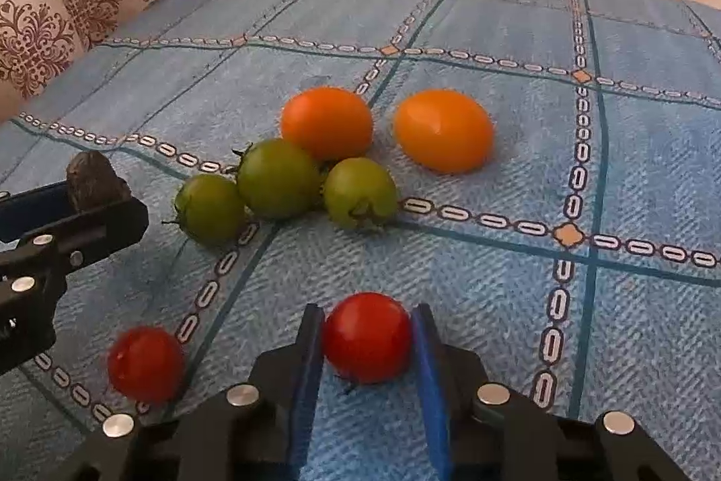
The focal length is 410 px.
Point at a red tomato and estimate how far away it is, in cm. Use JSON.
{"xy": [366, 337], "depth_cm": 10.7}
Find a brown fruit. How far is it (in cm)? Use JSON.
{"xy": [93, 186], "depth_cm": 13.3}
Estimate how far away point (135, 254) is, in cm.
17.1
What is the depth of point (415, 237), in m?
0.160
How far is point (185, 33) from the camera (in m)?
0.335
